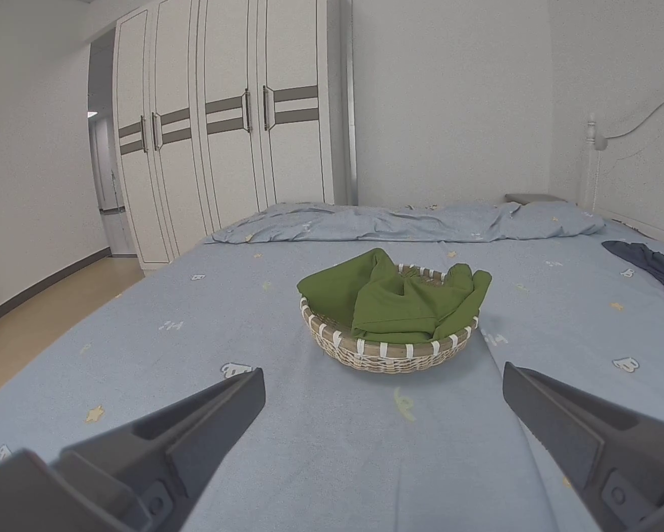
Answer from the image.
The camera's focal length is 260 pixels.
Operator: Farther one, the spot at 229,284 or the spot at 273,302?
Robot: The spot at 229,284.
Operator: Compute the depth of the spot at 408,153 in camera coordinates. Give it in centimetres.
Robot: 169.0 centimetres.
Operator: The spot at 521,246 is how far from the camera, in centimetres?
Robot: 71.2 centimetres.
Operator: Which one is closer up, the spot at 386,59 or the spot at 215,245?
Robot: The spot at 215,245, by the look of it.
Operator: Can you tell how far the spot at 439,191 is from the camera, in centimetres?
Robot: Maybe 174.4 centimetres.
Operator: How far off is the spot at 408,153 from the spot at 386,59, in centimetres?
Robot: Close to 69.6 centimetres.
